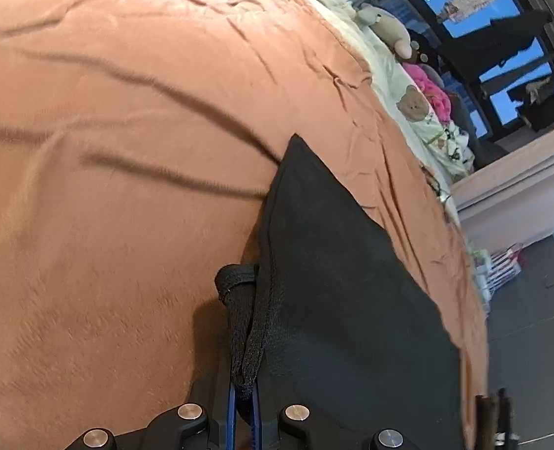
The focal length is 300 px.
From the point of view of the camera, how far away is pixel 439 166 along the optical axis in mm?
1578

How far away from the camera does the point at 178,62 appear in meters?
0.24

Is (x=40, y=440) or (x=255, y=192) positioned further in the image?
(x=255, y=192)

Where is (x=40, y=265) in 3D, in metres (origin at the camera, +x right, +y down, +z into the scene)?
(-0.097, 0.013, 0.097)

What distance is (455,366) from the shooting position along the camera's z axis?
0.42 metres

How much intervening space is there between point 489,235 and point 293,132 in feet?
6.12

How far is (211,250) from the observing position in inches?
6.84

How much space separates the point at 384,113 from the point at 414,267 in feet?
1.76

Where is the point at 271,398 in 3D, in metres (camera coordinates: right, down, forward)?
(0.000, 0.051, 0.079)

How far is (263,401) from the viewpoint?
0.08m

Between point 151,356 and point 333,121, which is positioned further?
point 333,121

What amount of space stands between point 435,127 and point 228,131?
166.5 centimetres

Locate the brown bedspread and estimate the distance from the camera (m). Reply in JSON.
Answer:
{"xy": [41, 178], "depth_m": 0.110}

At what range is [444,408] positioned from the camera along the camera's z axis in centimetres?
33.2

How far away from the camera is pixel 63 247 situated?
109 mm

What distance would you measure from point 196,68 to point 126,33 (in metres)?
0.08

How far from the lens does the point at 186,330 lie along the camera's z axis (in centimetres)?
13.7

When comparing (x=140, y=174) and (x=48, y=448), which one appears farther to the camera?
(x=140, y=174)
